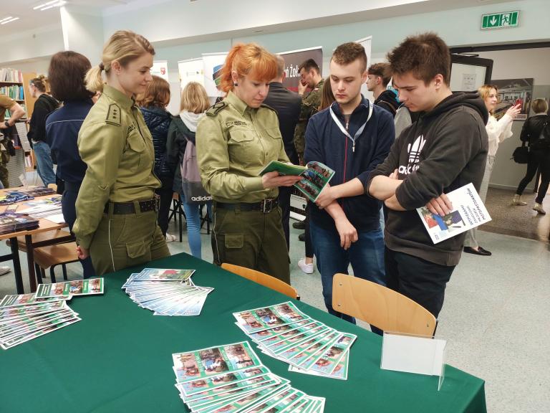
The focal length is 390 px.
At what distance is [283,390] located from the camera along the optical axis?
963 millimetres

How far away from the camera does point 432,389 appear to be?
0.98 metres

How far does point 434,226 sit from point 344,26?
4968 mm

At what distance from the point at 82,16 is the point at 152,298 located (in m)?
8.45

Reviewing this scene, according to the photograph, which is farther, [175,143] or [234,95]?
[175,143]

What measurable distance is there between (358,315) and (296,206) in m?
3.15

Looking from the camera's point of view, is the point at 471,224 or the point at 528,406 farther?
the point at 528,406

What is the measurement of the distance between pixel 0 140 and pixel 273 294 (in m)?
3.93

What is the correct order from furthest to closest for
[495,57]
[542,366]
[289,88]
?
[495,57] > [289,88] > [542,366]

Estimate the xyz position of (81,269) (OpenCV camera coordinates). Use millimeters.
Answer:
(-1753, 569, 3557)

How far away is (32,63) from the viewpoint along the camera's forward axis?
11586 millimetres

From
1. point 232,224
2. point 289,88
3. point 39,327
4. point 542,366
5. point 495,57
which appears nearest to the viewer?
point 39,327

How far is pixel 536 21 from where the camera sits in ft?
13.7

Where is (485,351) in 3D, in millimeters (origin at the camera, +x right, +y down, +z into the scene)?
(1267, 874, 2359)

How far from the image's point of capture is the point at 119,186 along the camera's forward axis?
1.61 metres

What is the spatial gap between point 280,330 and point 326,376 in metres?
0.24

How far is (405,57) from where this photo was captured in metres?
1.38

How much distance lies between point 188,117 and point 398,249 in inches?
94.7

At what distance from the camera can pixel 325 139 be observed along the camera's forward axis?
1.92 m

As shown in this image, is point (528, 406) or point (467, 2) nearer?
point (528, 406)

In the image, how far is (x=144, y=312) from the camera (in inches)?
52.3

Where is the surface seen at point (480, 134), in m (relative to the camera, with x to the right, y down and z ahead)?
(0.71, -0.25, 1.35)

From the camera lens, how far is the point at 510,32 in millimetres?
4348
